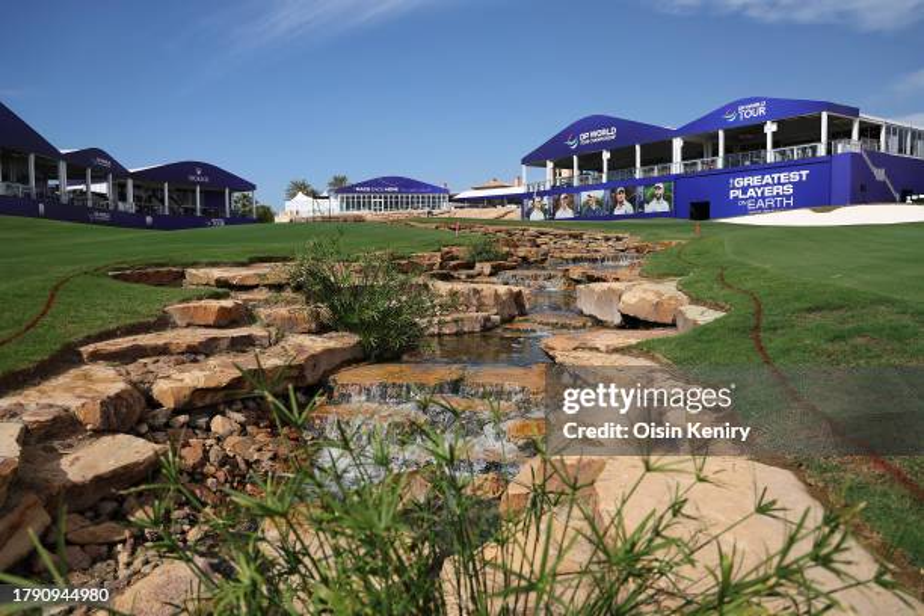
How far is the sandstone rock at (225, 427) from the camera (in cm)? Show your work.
Endpoints: (210, 426), (240, 426)
Real size ~ 29.2 cm
Size in pixels = 240 - 210 = 30 px
Focal length ~ 680 px
Depth = focal length * real size / size in pixels = 680 * 29.2 / 30 = 661.9 cm
